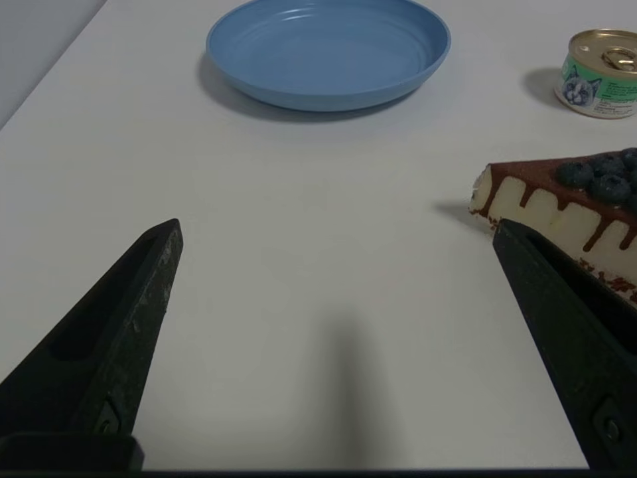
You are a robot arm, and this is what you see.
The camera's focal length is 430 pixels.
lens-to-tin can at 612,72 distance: 288 mm.
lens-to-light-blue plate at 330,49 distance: 379 mm.
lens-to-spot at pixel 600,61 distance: 300 mm.
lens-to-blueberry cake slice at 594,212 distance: 193 mm.
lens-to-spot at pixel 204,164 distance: 283 mm.
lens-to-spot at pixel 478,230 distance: 240 mm.
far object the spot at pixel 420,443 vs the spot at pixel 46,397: The spot at pixel 420,443.
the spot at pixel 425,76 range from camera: 312 mm.
